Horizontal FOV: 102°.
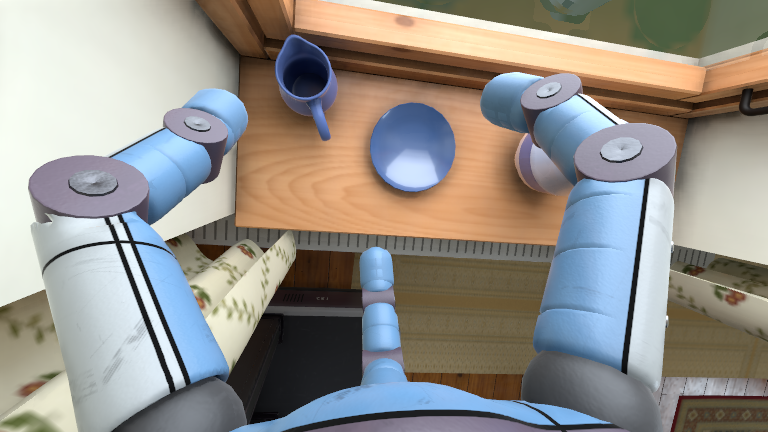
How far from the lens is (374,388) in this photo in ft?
0.116

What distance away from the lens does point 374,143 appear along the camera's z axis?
454 mm

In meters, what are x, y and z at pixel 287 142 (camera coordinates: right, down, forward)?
(-0.139, -0.106, 0.450)

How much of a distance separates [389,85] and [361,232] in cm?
22.4

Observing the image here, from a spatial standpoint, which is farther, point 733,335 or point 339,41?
point 733,335

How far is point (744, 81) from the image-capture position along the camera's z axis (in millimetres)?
405

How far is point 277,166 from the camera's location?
45.2 cm

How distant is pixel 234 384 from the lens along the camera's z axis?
67.8 centimetres

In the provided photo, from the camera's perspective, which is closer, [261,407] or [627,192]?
[627,192]

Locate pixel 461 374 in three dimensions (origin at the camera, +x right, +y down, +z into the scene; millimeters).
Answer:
(353, 721, 1416)

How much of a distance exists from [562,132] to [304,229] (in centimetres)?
42.7

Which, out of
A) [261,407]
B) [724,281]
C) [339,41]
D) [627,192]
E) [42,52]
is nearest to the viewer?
[627,192]

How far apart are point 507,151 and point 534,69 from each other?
0.125m

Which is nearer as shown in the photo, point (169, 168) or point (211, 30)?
point (169, 168)

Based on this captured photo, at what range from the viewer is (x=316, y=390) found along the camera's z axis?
105.8 cm

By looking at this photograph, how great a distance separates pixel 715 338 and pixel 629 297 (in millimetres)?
2349

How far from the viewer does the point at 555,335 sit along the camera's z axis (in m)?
0.052

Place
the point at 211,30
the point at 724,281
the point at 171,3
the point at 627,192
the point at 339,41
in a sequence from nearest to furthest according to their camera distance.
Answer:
the point at 627,192, the point at 171,3, the point at 211,30, the point at 339,41, the point at 724,281

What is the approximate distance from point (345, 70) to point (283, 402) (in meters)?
1.067

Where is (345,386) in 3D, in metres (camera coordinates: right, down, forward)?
(-0.132, 0.587, 1.071)

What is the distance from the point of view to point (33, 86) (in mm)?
148

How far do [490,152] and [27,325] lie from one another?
54.0cm

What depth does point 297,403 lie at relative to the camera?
1054 millimetres
